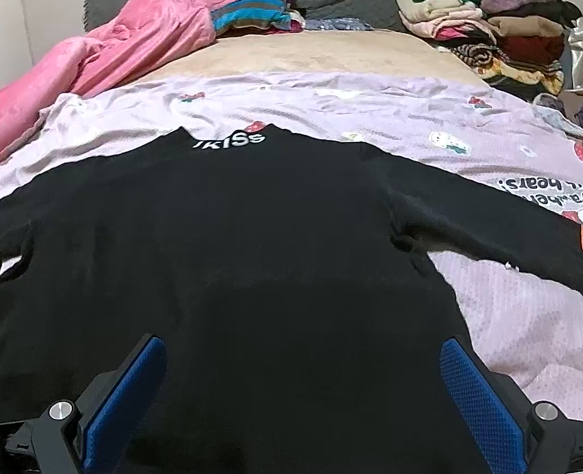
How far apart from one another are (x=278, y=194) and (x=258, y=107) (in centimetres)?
27.4

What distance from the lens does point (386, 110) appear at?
535mm

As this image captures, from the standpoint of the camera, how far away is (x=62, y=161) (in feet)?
1.409

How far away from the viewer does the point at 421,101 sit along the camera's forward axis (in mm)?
573

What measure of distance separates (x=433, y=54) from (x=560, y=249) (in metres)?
1.159

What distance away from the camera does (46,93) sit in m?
0.644

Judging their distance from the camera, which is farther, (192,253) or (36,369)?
(192,253)

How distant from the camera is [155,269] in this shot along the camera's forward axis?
0.263 metres

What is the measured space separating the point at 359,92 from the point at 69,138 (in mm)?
554

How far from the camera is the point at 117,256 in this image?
10.83 inches

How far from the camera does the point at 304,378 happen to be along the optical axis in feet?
0.606

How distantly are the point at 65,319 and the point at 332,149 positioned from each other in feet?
1.087

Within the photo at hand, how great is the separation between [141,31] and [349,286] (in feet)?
4.182

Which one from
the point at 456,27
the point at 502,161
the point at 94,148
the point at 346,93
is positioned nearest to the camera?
the point at 502,161

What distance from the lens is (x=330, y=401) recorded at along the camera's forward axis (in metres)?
0.173

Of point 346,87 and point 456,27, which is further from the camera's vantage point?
point 456,27

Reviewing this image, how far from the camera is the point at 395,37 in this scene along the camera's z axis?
4.618 feet

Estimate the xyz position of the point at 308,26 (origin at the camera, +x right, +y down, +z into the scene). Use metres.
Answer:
(0.084, -1.165, 1.607)

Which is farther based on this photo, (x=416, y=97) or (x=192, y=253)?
(x=416, y=97)

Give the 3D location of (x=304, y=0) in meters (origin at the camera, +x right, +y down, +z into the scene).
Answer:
(0.064, -1.396, 1.639)

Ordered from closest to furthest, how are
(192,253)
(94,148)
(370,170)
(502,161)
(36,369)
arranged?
1. (36,369)
2. (192,253)
3. (370,170)
4. (502,161)
5. (94,148)

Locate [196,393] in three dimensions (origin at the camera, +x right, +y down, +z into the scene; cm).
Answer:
(-5.6, 9.0, 17.6)

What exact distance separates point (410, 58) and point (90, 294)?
116.2 cm
